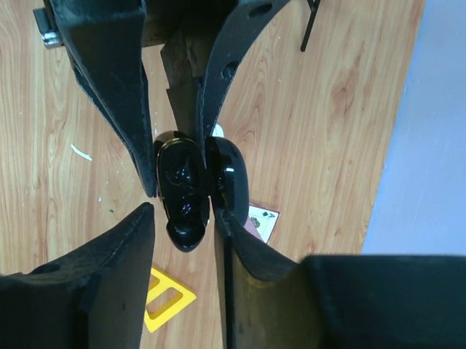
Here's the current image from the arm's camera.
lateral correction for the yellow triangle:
Left: 6.2 centimetres
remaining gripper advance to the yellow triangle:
6.2 centimetres
